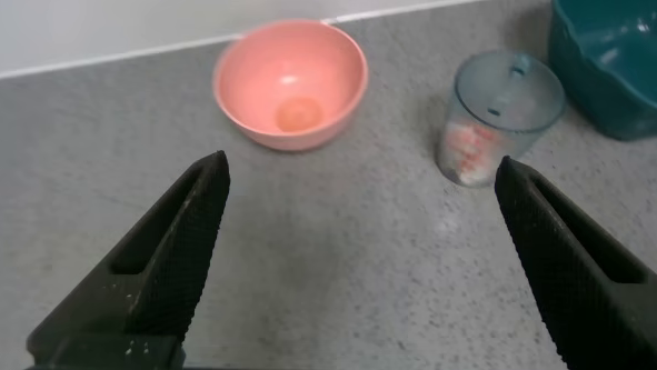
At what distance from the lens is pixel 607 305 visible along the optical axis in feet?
0.23

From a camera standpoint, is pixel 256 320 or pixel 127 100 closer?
pixel 256 320

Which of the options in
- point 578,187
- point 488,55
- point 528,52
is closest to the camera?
point 488,55

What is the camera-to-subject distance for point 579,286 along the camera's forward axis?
7.9 centimetres

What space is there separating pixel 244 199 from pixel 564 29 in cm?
36.1

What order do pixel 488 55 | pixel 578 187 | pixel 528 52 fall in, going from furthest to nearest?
pixel 528 52 → pixel 578 187 → pixel 488 55

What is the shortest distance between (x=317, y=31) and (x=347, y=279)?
25.7 centimetres

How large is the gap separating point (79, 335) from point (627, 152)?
47.1 centimetres

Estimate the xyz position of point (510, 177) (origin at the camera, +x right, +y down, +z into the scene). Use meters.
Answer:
(0.056, -0.002, 0.110)

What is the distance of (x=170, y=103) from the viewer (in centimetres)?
43.5

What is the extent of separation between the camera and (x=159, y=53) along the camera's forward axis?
47.7 centimetres

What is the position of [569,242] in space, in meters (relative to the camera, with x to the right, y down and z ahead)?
(0.057, 0.014, 0.083)

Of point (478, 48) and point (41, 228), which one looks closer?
point (41, 228)

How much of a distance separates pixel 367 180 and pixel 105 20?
0.38 meters

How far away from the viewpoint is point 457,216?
34.8 cm

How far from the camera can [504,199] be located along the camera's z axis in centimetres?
11.4

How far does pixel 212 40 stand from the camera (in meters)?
0.48

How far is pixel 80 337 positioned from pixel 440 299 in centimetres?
29.9

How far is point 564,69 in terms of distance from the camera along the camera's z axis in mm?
377

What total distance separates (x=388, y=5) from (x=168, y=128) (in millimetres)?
329

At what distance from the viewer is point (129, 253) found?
0.260 ft

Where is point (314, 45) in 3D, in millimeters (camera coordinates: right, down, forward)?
(-16, -154, 393)

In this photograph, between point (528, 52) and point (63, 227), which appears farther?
point (528, 52)
